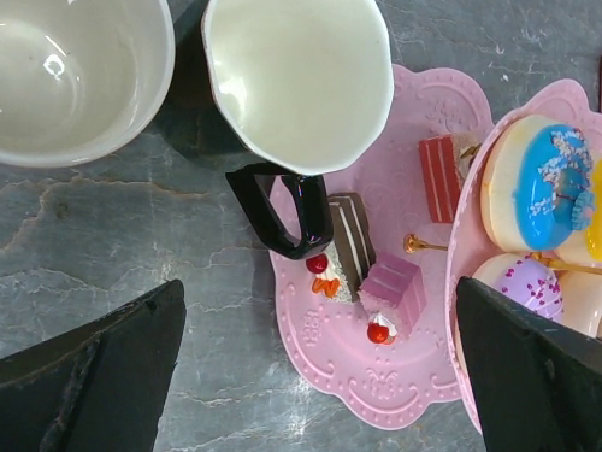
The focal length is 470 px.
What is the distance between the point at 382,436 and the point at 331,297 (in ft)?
0.454

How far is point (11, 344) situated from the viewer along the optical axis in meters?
0.228

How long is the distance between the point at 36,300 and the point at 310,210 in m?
0.143

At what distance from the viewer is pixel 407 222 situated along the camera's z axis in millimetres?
350

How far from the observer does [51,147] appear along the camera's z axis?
8.67 inches

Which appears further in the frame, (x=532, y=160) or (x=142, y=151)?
(x=142, y=151)

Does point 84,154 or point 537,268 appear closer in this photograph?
point 84,154

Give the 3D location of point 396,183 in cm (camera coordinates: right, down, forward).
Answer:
(7.0, -3.1, 34.3)

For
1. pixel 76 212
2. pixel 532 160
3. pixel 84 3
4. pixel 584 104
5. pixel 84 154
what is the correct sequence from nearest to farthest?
1. pixel 84 154
2. pixel 84 3
3. pixel 532 160
4. pixel 76 212
5. pixel 584 104

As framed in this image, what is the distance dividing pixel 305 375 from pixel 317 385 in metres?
0.013

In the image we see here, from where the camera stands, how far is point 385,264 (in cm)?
29.4

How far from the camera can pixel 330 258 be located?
11.48 inches

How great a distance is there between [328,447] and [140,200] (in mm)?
214

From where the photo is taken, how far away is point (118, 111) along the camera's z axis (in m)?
0.185

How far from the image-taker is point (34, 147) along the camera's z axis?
0.220 meters

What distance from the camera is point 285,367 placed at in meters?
0.308

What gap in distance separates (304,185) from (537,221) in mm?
112

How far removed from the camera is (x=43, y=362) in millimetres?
87

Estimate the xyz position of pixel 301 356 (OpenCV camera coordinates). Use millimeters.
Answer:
(1, 81, 295)

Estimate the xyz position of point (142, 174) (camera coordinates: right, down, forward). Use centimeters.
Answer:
(-8.4, -2.7, 25.5)

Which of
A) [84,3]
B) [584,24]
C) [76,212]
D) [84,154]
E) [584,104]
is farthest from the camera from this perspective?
[584,24]

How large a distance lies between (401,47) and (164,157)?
196 mm

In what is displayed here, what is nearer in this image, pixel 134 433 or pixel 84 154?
pixel 134 433
